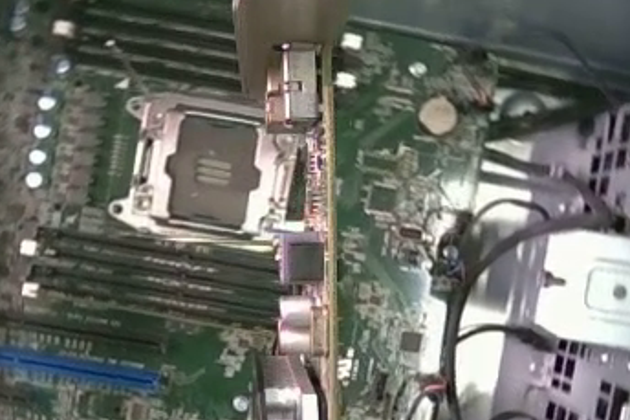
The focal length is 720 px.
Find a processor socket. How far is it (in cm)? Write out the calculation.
Position in the image: (213, 176)
Endpoints: (136, 156), (290, 187)
Size in pixels = √((290 − 136)² + (187 − 156)²) = 157 px
Real size ≈ 8.4 cm
Depth = focal length × real size ÷ size in pixels = 720 × 8.4 ÷ 157 = 38.5 cm
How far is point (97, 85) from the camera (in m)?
0.383
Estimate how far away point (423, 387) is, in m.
0.392
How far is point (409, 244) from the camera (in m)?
0.392
